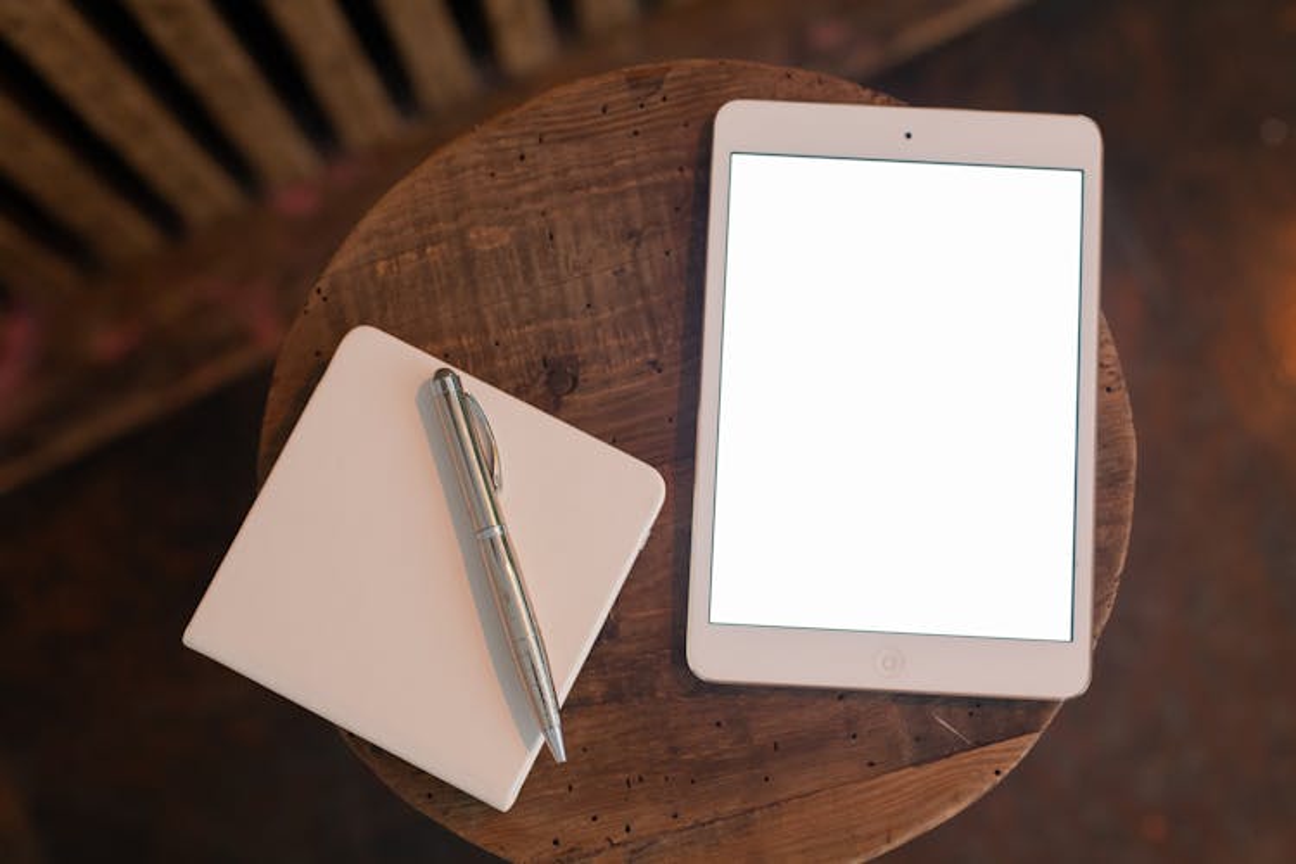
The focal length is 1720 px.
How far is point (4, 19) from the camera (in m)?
0.682
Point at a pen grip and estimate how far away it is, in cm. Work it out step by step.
Position in the image: (519, 621)
Endpoints: (489, 531), (546, 721)
Size in the image = √((546 − 489)² + (721 − 531)²) = 198 px
Real size ≈ 6.6 cm
Depth = focal length × real size ÷ size in the image = 1720 × 6.6 ÷ 198 = 57.3 cm
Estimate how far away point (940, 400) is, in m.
0.603
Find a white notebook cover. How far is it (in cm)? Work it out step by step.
Position in the image: (413, 569)
Endpoints: (230, 666), (631, 458)
Size in the image = √((631 − 230)² + (666 − 458)²) = 452 px
Real size ≈ 15.4 cm
Depth = focal length × real size ÷ size in the image = 1720 × 15.4 ÷ 452 = 58.6 cm
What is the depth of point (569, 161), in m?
0.628
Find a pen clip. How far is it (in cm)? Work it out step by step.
Position in the image: (484, 439)
Endpoints: (467, 391), (501, 488)
Size in the image = √((501 − 467)² + (488 − 391)²) = 103 px
Real size ≈ 3.5 cm
Depth = focal length × real size ÷ size in the image = 1720 × 3.5 ÷ 103 = 58.4 cm
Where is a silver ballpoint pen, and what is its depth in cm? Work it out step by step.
Position in the image: (498, 545)
Endpoints: (446, 368), (560, 759)
Size in the image = √((560 − 446)² + (759 − 368)²) = 407 px
Real size ≈ 13.8 cm
Depth = focal length × real size ÷ size in the image = 1720 × 13.8 ÷ 407 = 58.3 cm
